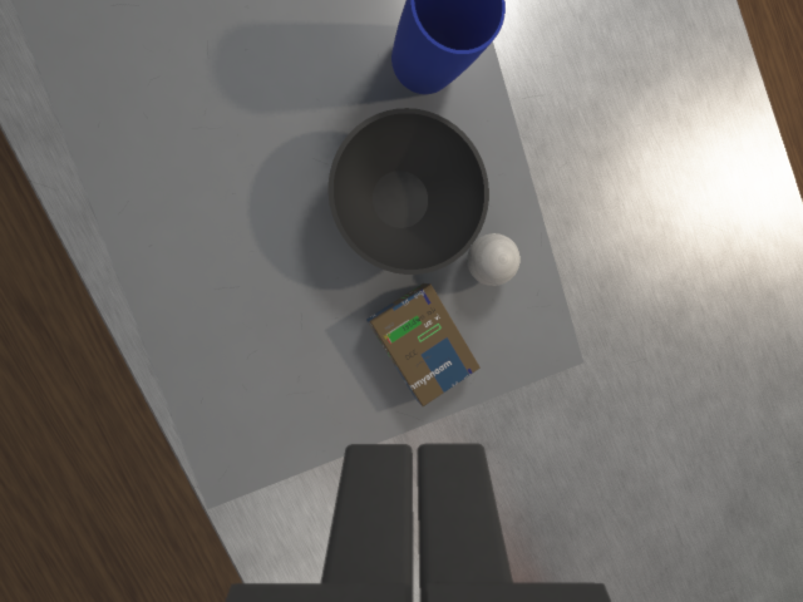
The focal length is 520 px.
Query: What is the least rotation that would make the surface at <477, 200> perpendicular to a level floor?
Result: 30 deg.
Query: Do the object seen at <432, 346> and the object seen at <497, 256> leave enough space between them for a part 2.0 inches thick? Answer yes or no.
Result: No.
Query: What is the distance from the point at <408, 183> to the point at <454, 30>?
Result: 4.9 inches.
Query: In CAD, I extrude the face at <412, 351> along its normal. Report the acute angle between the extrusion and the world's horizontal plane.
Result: 90 deg.
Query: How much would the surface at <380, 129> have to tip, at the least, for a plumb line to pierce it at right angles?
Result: 55 deg.
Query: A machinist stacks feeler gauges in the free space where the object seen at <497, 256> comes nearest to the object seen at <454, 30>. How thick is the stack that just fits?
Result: 4.8 inches.
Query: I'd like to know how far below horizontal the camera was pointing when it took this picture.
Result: 78 deg.
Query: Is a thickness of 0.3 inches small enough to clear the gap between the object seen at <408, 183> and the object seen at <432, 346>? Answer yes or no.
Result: Yes.
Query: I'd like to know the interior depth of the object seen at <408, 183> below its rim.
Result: 1.6 inches.
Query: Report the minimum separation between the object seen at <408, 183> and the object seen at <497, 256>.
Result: 0.5 inches.
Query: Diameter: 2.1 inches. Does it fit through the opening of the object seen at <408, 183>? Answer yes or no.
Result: Yes.
